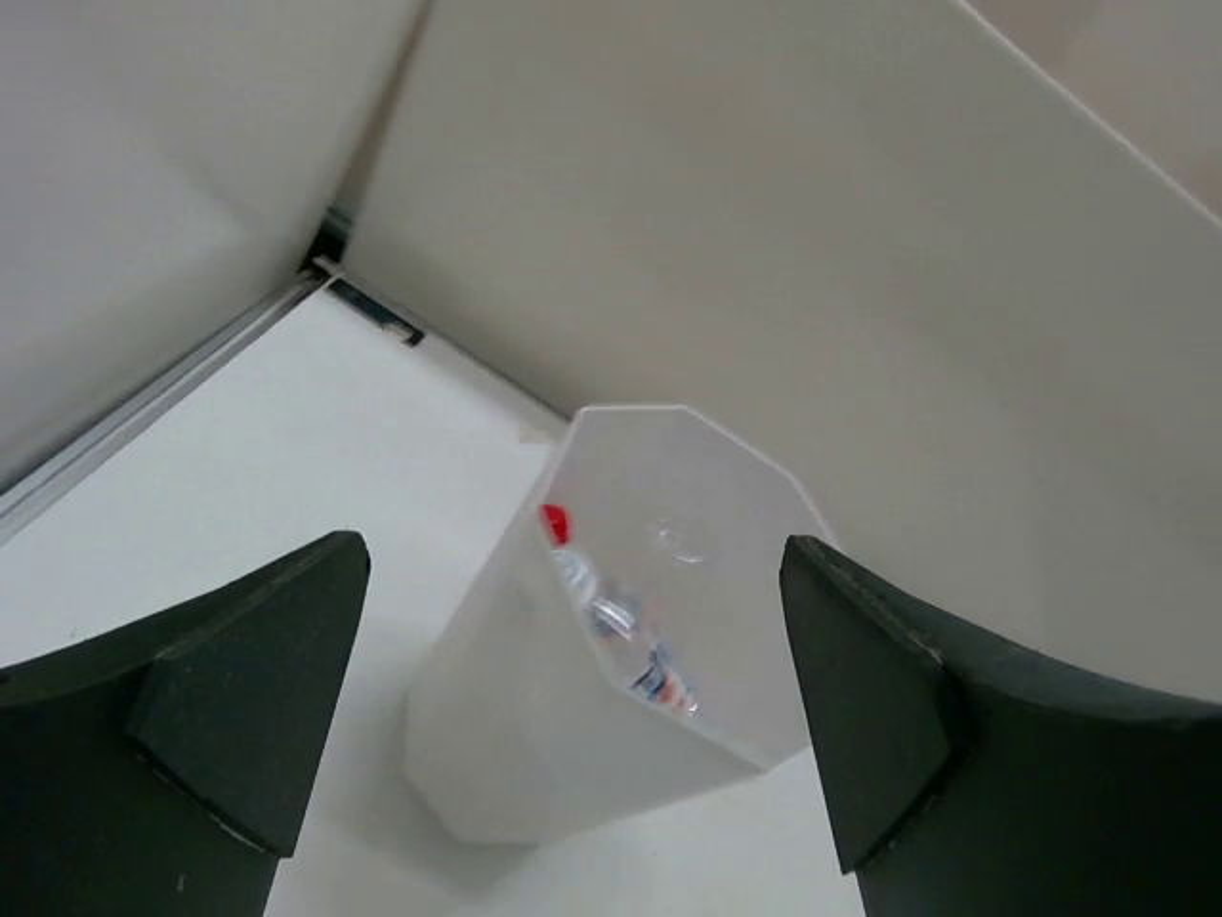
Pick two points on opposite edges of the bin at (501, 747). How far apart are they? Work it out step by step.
Real span ~ 28.4 cm
Edges: (528, 842), (765, 459)
Span in the image = sqrt((765 - 528)**2 + (842 - 459)**2) = 450 px
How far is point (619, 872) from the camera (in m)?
0.569
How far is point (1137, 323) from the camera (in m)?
0.634
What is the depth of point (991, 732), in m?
0.070
